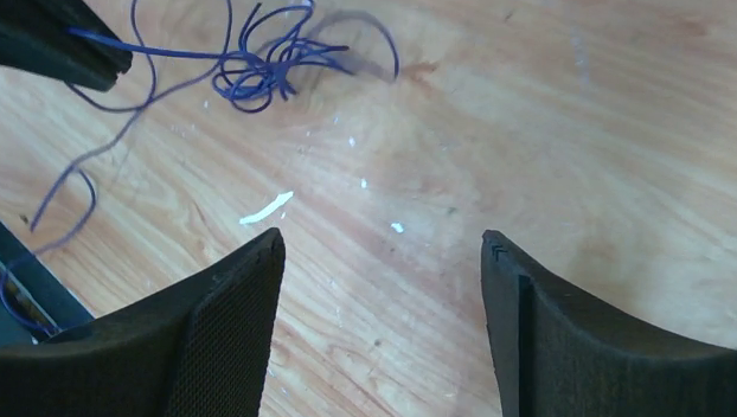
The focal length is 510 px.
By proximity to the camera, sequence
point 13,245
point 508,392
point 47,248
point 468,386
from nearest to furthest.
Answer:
point 508,392
point 468,386
point 47,248
point 13,245

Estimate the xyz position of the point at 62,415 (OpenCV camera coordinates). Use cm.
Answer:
(-3.2, 2.1, 5.7)

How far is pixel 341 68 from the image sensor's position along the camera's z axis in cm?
24.6

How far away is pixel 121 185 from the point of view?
12.11 inches

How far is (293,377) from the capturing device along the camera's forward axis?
0.24 m

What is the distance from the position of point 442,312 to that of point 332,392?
2.52 inches

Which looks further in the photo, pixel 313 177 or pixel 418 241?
pixel 313 177

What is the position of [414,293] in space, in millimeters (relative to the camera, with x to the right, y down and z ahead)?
(20, 36, 220)

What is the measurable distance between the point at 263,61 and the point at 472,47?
113 mm

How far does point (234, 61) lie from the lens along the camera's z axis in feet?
0.91

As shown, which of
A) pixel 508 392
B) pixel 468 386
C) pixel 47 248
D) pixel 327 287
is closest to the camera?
pixel 508 392

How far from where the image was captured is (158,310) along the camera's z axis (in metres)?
0.09

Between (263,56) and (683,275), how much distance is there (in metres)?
0.22

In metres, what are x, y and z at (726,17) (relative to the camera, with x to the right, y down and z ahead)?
(0.132, -0.070, 0.173)

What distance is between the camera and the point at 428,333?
0.707 ft

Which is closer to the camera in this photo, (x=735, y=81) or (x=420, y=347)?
(x=735, y=81)

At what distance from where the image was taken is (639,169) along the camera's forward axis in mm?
183

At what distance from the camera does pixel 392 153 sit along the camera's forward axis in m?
0.23

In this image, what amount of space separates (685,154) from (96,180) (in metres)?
0.31

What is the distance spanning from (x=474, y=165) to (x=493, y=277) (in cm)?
9.4

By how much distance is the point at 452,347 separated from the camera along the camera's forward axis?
0.21m

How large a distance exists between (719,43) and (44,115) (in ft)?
1.26

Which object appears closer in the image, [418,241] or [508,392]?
[508,392]
